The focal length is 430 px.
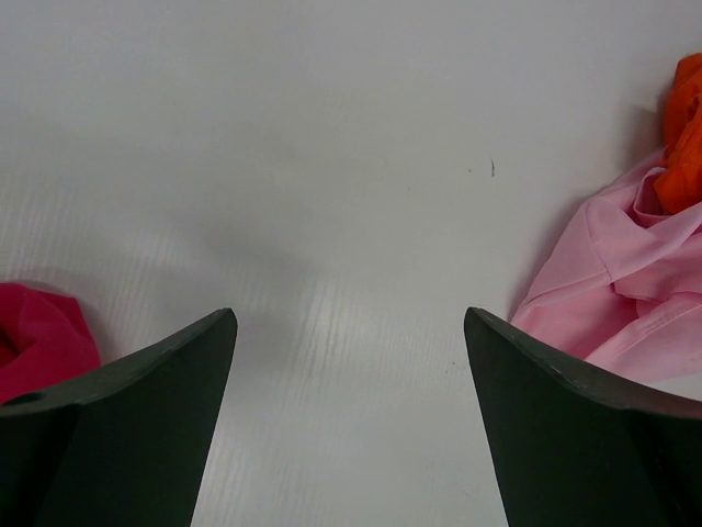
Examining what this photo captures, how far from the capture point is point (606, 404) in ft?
0.229

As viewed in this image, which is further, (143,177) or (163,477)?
(143,177)

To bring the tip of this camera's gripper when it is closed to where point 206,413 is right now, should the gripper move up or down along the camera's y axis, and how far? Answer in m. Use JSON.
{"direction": "down", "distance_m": 0.024}

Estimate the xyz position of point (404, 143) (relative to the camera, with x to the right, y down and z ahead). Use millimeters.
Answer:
(35, -85, 288)

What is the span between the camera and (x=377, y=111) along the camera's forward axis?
0.924ft

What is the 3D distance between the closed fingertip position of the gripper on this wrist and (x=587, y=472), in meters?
0.089

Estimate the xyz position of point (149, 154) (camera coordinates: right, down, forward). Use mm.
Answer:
(-112, -64, 236)

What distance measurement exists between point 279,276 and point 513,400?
17.7 cm

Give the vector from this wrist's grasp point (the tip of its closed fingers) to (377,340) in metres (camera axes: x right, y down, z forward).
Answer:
(0.018, 0.029, 0.132)

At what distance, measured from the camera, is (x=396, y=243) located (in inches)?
11.26

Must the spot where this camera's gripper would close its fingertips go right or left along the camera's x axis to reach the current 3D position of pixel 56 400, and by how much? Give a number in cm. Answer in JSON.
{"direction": "left", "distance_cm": 5.0}

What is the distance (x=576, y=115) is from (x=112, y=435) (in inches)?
14.81

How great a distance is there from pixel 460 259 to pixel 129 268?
210 millimetres

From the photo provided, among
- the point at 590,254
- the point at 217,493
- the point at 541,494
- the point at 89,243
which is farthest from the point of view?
the point at 590,254

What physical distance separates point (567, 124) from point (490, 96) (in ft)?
0.242

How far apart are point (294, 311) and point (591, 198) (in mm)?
246

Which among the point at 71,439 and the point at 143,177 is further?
the point at 143,177

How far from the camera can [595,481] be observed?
71 mm

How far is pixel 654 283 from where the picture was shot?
0.323 meters

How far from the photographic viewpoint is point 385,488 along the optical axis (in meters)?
0.283

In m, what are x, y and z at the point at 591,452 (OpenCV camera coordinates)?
(0.041, 0.031, 0.072)

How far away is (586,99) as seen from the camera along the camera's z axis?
34.3cm

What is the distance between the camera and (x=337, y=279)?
0.892 feet

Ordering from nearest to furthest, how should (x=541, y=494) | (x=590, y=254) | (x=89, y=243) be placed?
(x=541, y=494) < (x=89, y=243) < (x=590, y=254)

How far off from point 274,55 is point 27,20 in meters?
0.125

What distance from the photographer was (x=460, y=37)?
0.303m

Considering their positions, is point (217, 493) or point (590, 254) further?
point (590, 254)
